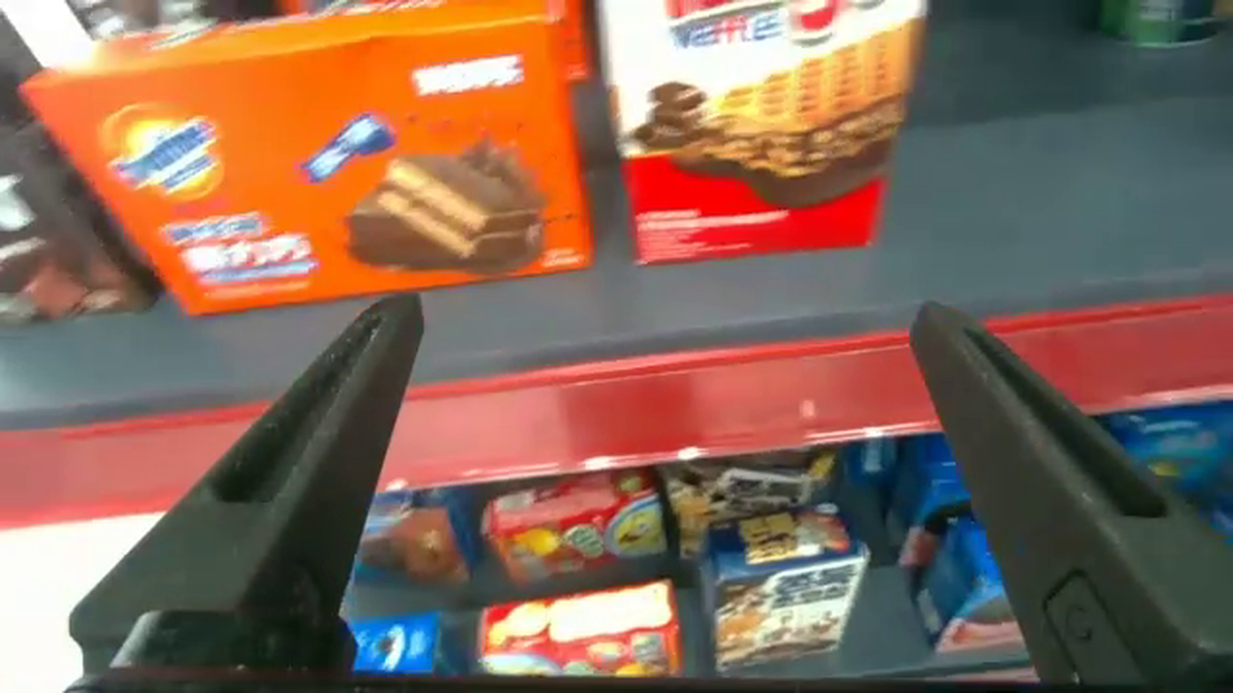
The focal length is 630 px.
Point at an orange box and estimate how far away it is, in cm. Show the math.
Pixel: (347, 164)
Endpoints: (88, 183), (570, 126)
Size in pixels = √((570 - 88)² + (183 - 126)²) = 485 px
Physical size ≈ 18.2 cm
Distance = focal length · physical size / size in pixels = 630 · 18.2 / 485 = 23.6 cm
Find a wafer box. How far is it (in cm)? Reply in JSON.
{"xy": [760, 116], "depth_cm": 22.1}
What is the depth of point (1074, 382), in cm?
23.7
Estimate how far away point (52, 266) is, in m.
0.274
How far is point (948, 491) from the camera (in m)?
0.503
